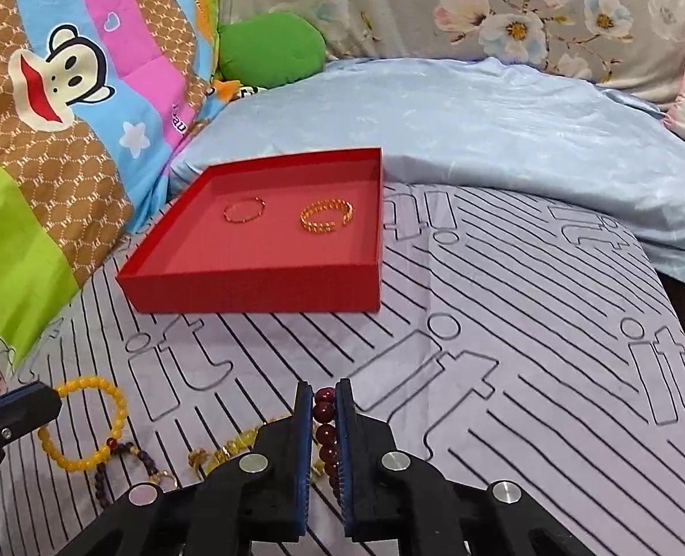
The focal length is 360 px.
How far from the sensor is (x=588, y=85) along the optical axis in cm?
79.9

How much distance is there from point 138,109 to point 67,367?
0.42 m

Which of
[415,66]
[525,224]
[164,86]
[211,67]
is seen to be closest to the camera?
[525,224]

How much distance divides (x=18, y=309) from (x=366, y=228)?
426mm

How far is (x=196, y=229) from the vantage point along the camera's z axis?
424 mm

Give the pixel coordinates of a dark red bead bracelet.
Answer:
[326, 431]

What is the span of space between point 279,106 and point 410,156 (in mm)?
417

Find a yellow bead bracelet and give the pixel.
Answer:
(92, 425)

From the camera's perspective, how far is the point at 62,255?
344 mm

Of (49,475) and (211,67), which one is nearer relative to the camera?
(49,475)

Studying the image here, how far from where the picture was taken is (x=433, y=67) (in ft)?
2.97

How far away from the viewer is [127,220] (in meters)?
0.45

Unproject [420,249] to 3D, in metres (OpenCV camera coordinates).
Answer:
(0.075, -0.028, 0.338)

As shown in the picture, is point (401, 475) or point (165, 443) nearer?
point (401, 475)

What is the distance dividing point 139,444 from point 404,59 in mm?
1205

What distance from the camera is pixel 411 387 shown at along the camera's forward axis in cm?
22.7

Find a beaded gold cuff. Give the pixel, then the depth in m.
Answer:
(325, 216), 0.401 m

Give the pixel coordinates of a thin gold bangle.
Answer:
(243,210)

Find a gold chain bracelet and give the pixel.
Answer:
(224,454)

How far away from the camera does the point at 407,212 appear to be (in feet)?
1.29

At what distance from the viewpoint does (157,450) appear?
0.673ft

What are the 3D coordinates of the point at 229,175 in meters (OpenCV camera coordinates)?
(-0.155, -0.145, 0.469)

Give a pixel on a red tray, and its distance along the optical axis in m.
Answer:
[259, 293], 0.278 m
